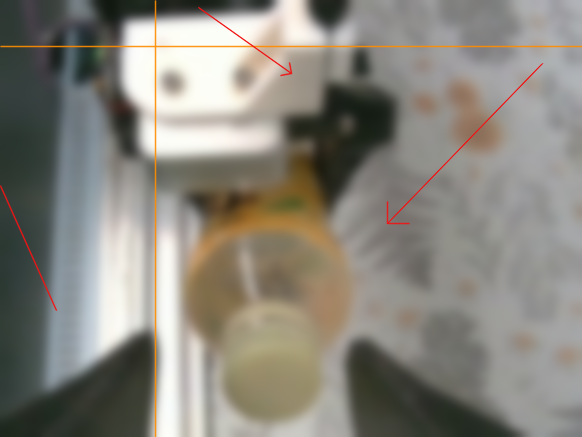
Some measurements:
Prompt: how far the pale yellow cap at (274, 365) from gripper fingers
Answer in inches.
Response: About 0.6 in from the pale yellow cap at (274, 365).

